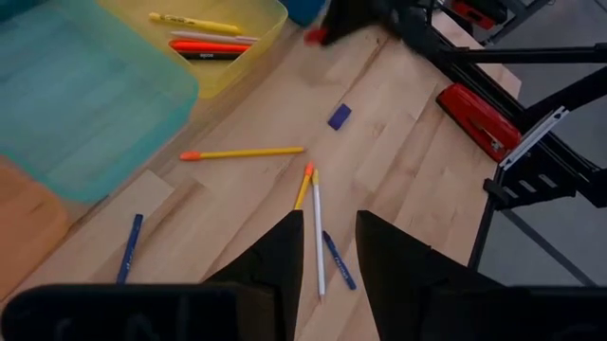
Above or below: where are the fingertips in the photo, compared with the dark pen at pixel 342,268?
Above
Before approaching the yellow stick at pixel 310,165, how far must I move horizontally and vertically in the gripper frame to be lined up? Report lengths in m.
Left by 0.004 m and down by 0.088 m
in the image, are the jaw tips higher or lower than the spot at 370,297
Higher
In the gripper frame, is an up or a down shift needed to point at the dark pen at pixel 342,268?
Down
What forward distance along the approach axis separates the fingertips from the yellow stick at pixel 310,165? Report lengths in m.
0.335 m
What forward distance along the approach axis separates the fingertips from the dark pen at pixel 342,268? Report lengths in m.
0.255 m
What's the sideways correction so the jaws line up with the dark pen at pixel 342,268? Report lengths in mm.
Right by 40 mm
